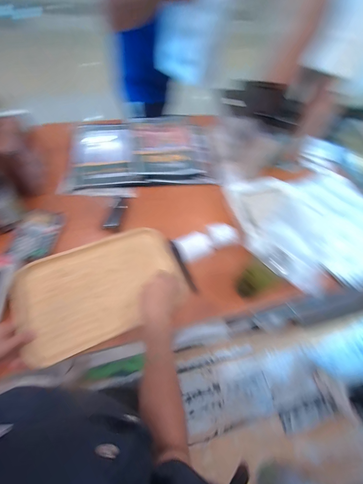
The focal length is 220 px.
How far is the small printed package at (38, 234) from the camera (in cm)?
55.6
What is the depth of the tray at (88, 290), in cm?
51.6
